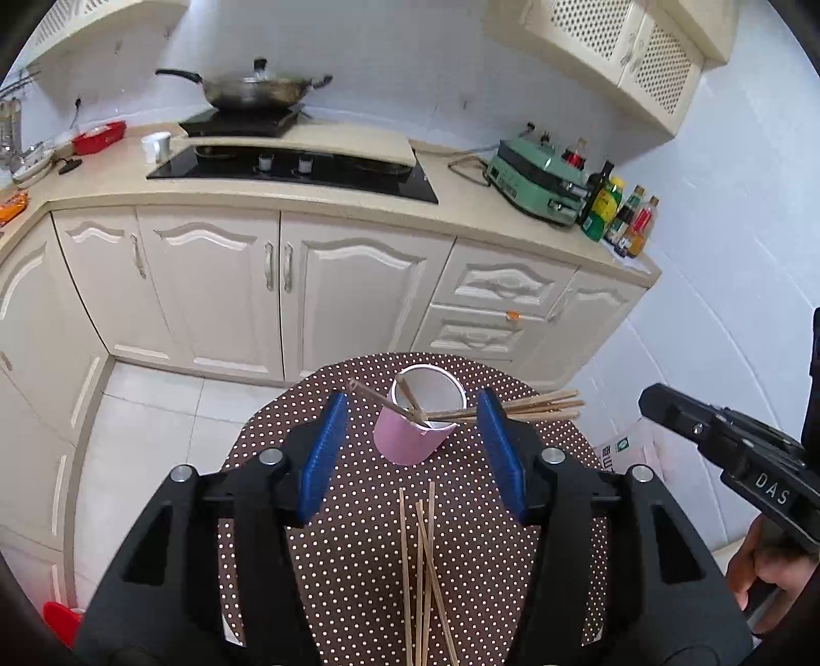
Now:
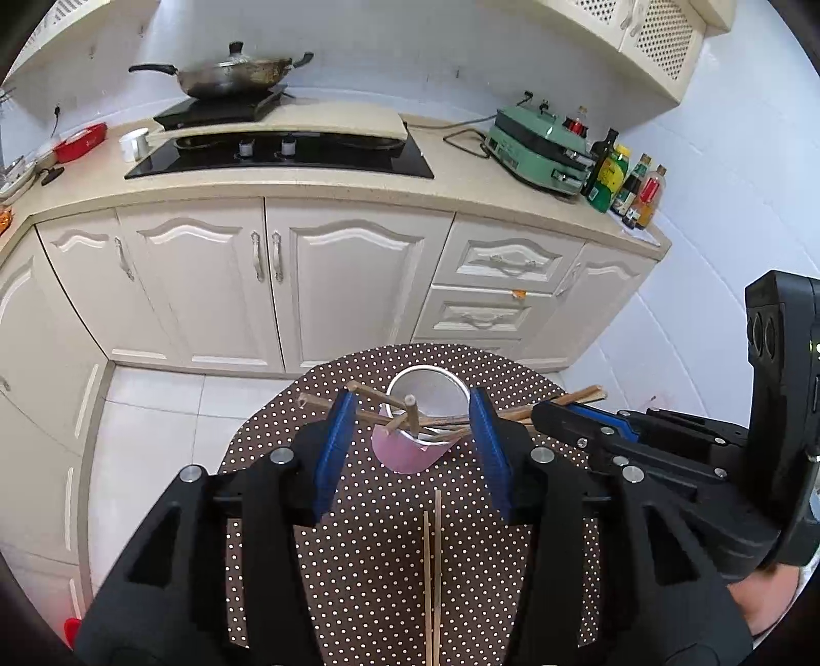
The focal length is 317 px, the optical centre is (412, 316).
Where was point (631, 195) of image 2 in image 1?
[624, 225]
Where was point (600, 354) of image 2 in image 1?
[590, 377]
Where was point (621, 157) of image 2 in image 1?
[615, 188]
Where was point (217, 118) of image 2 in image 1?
[240, 131]
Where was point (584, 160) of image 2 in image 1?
[579, 191]
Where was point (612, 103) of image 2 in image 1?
[611, 136]
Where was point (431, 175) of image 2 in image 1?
[435, 201]
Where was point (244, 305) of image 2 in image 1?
[251, 312]
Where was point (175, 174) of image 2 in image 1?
[195, 180]
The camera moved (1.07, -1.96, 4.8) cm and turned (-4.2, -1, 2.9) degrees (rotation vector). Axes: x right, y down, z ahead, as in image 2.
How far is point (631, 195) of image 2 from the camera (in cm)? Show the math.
Same point in image 1: (624, 225)
Lens distortion: too large to triangulate
Estimated depth: about 82.1 cm
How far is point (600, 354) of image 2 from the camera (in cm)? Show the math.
Same point in image 1: (590, 377)
Lens distortion: too large to triangulate
Estimated depth: about 115.2 cm
